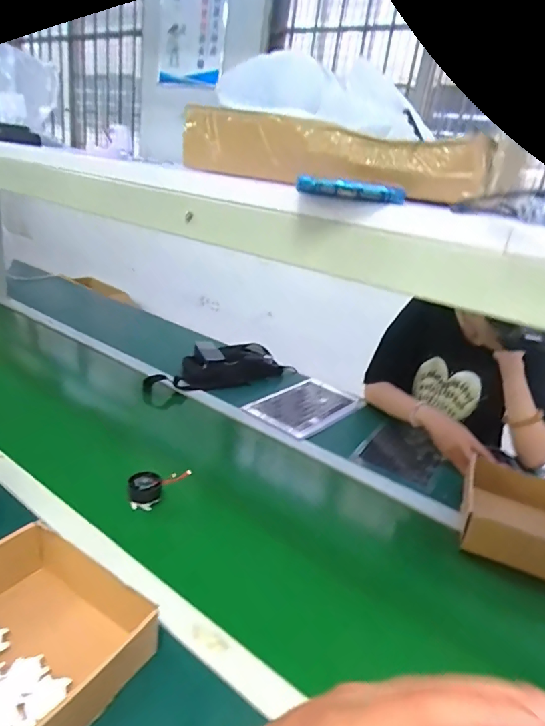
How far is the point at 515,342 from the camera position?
0.84m

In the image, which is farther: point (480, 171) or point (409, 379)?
point (409, 379)

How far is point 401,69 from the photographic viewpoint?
1745 millimetres

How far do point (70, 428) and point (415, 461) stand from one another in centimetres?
101.6

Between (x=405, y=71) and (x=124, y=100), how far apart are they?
1225mm

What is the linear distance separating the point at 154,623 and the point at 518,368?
2.618 feet

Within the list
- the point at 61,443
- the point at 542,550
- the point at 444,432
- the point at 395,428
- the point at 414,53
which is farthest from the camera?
the point at 414,53

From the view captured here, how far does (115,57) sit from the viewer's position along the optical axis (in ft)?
6.67

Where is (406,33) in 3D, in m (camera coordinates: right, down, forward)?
(0.481, -1.186, 1.683)

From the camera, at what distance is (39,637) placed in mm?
514

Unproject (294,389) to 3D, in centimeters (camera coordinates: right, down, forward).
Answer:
(5.3, 6.4, 113.6)

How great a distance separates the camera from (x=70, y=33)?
1.90 metres

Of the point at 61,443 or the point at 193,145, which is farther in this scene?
the point at 61,443

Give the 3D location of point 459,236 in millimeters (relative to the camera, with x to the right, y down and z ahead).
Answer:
(122, -82, 305)

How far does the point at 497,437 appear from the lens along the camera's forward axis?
1.22 meters

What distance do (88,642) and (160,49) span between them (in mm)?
2094

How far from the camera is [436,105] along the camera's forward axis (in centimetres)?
180.2

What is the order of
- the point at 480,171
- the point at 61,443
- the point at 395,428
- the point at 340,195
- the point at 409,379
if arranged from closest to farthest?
1. the point at 340,195
2. the point at 480,171
3. the point at 395,428
4. the point at 409,379
5. the point at 61,443

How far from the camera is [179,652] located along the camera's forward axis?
20.85 inches

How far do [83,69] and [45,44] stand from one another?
0.28 m

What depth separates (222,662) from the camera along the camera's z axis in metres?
0.53

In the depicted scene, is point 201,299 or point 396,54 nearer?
point 396,54

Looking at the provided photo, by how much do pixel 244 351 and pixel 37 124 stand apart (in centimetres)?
73.0
